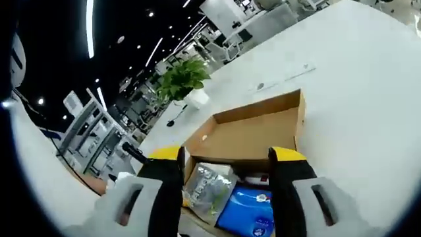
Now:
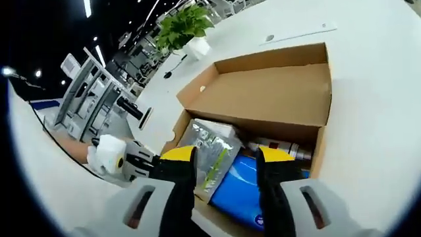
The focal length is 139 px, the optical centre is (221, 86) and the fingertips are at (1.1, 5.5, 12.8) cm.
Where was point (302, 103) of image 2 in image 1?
[281, 144]
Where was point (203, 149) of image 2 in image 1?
[208, 186]
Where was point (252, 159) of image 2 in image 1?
[248, 189]
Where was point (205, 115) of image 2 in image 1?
[208, 159]
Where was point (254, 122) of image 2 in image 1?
[248, 161]
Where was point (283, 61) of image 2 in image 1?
[268, 109]
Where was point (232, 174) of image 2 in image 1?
[233, 201]
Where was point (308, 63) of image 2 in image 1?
[289, 108]
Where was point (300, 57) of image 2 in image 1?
[282, 103]
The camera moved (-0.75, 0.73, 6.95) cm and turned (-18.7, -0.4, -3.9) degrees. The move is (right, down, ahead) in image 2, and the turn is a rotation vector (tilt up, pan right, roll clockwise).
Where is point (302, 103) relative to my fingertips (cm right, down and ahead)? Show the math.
In image 1: (281, 144)
Lens distortion: significant, but it mostly cancels in the depth
Corrected for the turn = (281, 144) rotated by (18.7, 0.4, 3.9) degrees = (275, 99)
Shift in x = 275 - 302 = -27 px
Pixels from centre = 275 - 221 = 54 px
Depth = (focal length · move right - pixels from centre · move ahead) / shift = (139 · (-0.75) - 54 · 6.95) / (-27) = (-104.25 - 375.3) / (-27) = -479.55 / (-27) = 17.8 cm
Right of the camera ≈ 11.8 cm
Down from the camera ≈ 2.4 cm
From the fingertips = (right, down, depth) - fingertips = (11.8, 2.4, 17.8) - (1.1, 5.5, 12.8) = (10.7, -3.1, 5.0) cm
If I closed now, would that point be between the fingertips? no
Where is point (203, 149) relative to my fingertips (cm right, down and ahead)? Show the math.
In image 1: (208, 186)
Lens distortion: too large to triangulate
Depth by eye ≈ 24.4 cm
Right of the camera ≈ -3.4 cm
Down from the camera ≈ 11.9 cm
From the fingertips = (right, down, depth) - fingertips = (-3.4, 11.9, 24.4) - (1.1, 5.5, 12.8) = (-4.5, 6.4, 11.6) cm
If I closed now, would that point be between the fingertips? no
